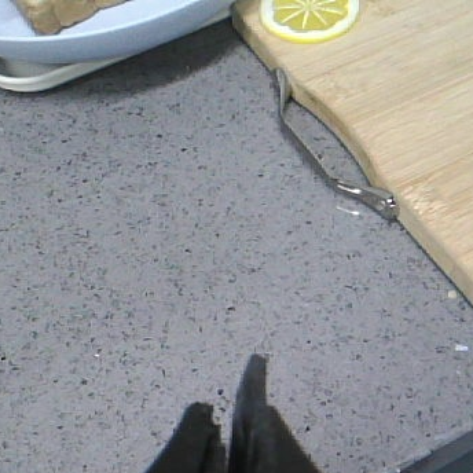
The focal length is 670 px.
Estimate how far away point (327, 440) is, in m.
0.273
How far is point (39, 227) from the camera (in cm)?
34.6
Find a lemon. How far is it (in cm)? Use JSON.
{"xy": [326, 26], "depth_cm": 38.1}
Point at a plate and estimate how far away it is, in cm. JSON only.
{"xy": [131, 33], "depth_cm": 35.0}
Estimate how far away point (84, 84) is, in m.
0.403
